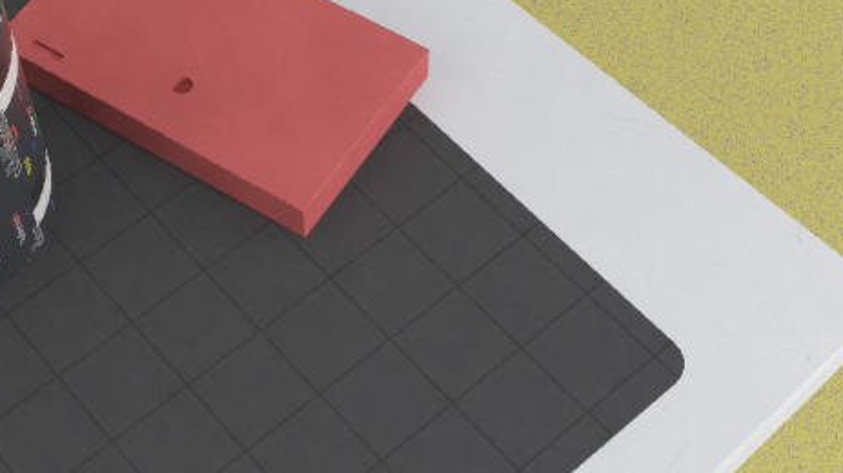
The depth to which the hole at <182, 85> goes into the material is 0.5 cm.
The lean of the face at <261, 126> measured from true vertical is 90 deg.
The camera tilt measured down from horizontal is 59 deg.
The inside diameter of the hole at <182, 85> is 1.0 cm.
